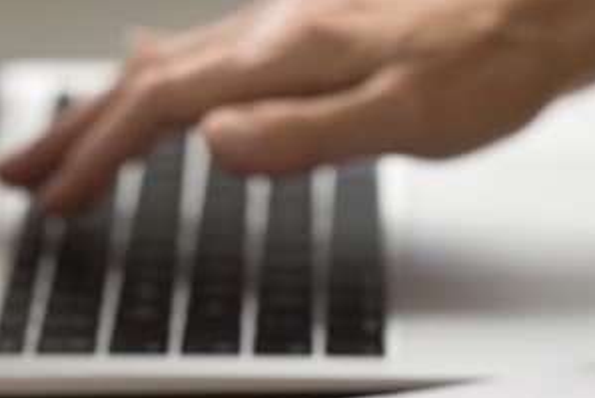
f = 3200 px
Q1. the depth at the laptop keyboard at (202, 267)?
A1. 927 millimetres

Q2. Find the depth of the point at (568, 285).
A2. 940 millimetres

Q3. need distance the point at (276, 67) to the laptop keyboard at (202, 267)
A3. 79 millimetres

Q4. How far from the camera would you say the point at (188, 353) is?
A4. 865 millimetres

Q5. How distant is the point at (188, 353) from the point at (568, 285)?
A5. 128 millimetres

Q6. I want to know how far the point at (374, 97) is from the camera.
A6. 956 millimetres

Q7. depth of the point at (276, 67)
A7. 974 millimetres

